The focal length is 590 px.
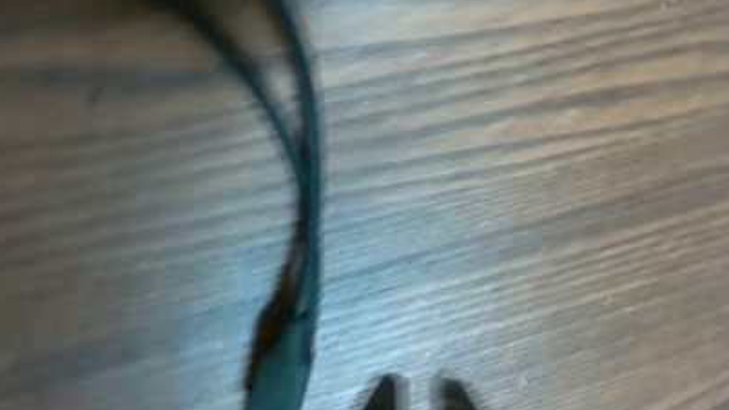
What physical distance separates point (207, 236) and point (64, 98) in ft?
0.142

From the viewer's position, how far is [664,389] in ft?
0.691

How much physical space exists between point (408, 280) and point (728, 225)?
0.111 metres

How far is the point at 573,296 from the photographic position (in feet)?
0.598

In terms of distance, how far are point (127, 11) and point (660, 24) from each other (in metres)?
0.130

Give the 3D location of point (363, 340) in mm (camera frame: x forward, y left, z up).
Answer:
(171, 0, -39)

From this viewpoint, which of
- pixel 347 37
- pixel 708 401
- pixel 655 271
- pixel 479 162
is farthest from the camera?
pixel 708 401

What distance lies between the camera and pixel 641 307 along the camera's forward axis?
19.0 cm

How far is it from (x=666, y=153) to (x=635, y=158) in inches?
0.43

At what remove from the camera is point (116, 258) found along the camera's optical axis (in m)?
0.146

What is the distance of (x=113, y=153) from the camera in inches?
5.35

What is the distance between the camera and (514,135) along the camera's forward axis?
0.505 feet

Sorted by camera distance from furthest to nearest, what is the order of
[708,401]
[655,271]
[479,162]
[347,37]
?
[708,401], [655,271], [479,162], [347,37]

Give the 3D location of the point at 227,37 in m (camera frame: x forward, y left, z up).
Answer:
(0.130, 0.029, 0.036)

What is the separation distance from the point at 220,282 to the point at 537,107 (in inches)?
3.69

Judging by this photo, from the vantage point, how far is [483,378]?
18.8 centimetres

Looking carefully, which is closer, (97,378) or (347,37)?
(347,37)

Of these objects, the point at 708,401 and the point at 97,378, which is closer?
the point at 97,378

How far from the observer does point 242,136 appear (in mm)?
140

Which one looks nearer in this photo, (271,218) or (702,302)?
(271,218)

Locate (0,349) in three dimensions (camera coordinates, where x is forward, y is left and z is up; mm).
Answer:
(150, 86, -34)

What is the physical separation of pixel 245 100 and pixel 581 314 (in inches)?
4.88

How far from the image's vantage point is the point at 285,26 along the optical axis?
0.432 ft
